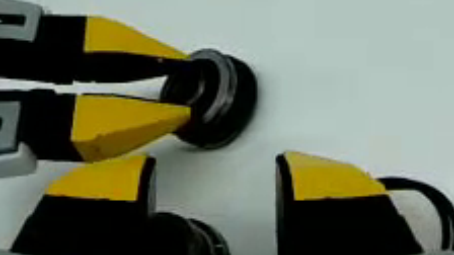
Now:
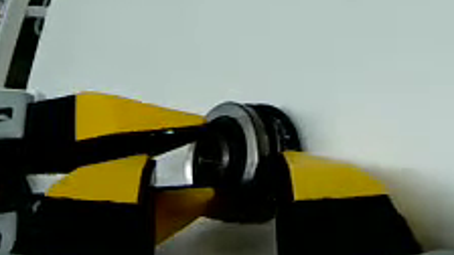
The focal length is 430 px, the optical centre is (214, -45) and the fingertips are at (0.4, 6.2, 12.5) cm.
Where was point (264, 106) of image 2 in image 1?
[237, 60]
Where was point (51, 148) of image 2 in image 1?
[58, 56]
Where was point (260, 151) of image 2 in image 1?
[229, 91]
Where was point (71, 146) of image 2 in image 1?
[78, 57]
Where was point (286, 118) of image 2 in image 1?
[252, 74]
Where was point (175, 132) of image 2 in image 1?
[164, 61]
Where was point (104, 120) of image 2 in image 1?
[109, 41]
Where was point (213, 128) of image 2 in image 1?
[196, 66]
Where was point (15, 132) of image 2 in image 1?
[26, 36]
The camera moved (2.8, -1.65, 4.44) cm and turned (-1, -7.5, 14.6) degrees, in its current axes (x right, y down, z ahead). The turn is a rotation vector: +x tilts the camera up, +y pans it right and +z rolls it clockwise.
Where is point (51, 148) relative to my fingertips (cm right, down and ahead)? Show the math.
Match in image 1: (58, 56)
Lens distortion: too large to triangulate
Depth by eye ~ 13.6 cm
Right of the camera ~ -5.9 cm
Down from the camera ~ 7.0 cm
Offset = (right, down, depth) - fingertips = (-5.9, 7.0, 13.6) - (0.4, 6.2, 12.5) = (-6.3, 0.8, 1.1) cm
Would closing now pinch that exact spot? no
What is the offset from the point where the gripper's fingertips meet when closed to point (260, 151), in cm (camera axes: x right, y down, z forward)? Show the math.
Match in image 1: (229, 91)
Lens distortion: too large to triangulate
Depth by eye ~ 11.9 cm
Right of the camera ~ 1.4 cm
Down from the camera ~ 5.9 cm
Offset = (right, down, depth) - fingertips = (1.4, 5.9, 11.9) - (0.4, 6.2, 12.5) = (1.0, -0.3, -0.6) cm
Would closing now pinch that exact spot? yes
